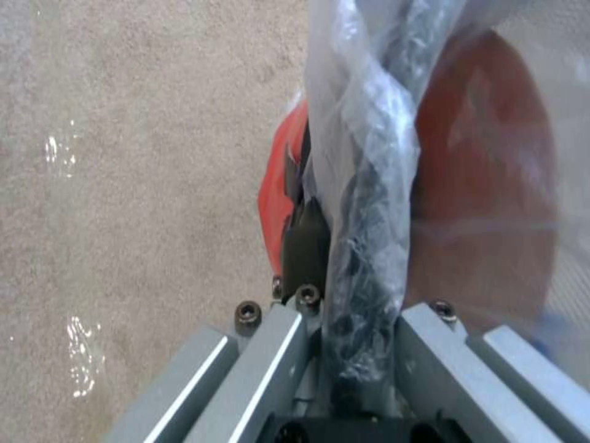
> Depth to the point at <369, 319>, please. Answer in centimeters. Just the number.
8.9
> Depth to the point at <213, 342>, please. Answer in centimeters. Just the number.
8.3
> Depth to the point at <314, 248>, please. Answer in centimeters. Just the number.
11.8
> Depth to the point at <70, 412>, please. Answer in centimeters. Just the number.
38.8
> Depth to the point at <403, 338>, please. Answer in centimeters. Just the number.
8.9
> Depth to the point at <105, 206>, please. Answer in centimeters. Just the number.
41.0
